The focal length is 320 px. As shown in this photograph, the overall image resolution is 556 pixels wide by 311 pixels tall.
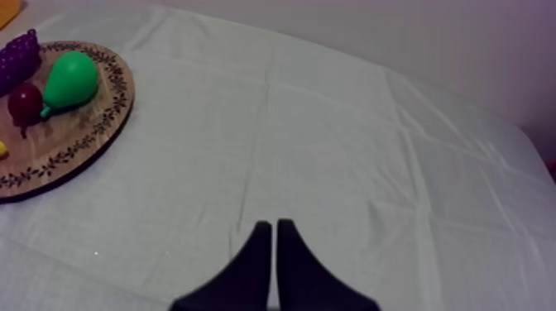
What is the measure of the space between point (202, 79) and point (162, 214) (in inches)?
9.14

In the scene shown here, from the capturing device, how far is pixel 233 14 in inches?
23.21

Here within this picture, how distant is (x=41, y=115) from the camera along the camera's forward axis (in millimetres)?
304

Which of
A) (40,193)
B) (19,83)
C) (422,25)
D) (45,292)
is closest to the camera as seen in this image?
(45,292)

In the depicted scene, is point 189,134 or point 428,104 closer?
point 189,134

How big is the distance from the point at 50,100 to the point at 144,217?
0.635ft

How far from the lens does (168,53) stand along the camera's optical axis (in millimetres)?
474

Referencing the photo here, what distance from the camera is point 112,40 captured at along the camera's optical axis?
46.5cm

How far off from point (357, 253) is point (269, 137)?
173 mm

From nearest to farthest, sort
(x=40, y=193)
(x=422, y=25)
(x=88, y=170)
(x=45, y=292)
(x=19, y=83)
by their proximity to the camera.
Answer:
(x=45, y=292)
(x=40, y=193)
(x=88, y=170)
(x=19, y=83)
(x=422, y=25)

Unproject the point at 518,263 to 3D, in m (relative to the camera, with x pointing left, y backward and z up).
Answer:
(-0.314, -0.337, -0.145)

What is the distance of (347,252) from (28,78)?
0.48 meters

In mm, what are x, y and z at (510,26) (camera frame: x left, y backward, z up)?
(-470, -516, 273)

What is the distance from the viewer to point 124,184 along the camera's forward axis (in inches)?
11.63

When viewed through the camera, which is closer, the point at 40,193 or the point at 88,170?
the point at 40,193

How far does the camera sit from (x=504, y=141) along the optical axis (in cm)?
57.2

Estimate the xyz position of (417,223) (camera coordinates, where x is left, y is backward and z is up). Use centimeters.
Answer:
(-15.3, -35.1, -7.9)

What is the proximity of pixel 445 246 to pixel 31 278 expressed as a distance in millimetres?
430

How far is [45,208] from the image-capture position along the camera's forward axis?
0.25 metres

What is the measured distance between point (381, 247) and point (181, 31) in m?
0.48

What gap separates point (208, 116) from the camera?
0.39 meters

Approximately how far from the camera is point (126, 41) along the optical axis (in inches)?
18.61

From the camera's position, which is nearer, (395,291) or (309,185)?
(395,291)
